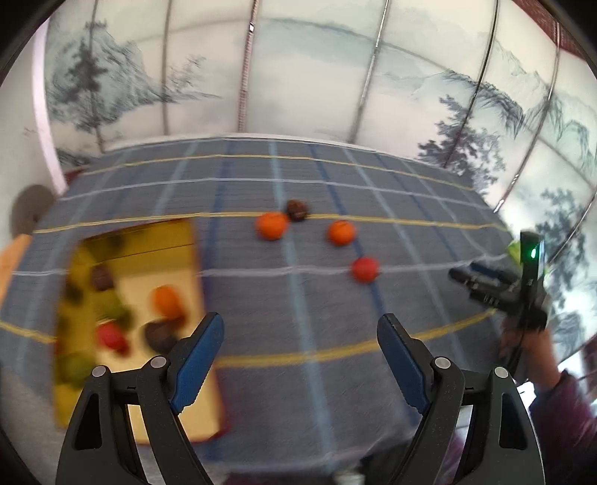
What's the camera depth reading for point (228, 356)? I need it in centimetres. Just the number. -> 20.2
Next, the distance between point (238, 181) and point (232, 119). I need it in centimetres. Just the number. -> 65.0
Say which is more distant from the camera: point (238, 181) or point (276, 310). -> point (238, 181)
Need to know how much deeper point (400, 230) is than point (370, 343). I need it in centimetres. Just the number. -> 15.0
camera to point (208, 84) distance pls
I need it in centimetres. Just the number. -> 74.0
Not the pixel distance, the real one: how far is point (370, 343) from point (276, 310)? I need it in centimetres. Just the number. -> 11.1
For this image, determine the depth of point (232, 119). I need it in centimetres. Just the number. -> 84.5
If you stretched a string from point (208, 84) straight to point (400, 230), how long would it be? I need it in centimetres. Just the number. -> 96.8
